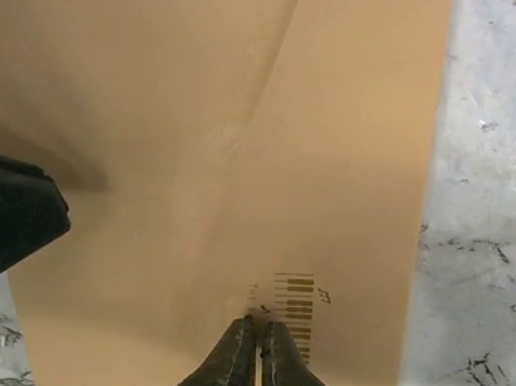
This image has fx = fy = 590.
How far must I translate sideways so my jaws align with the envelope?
The left/right gap between the gripper fingers and the envelope measures 0.9 centimetres left.

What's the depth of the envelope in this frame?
From the lens, the envelope is about 12.6 centimetres away.

